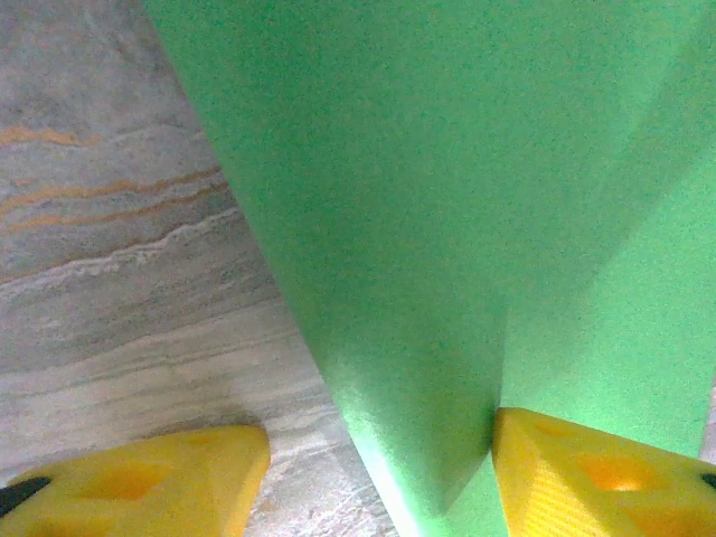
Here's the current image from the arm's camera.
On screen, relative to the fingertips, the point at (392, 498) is lower.
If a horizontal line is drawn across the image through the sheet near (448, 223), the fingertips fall below it.
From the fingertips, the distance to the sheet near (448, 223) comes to 5cm.
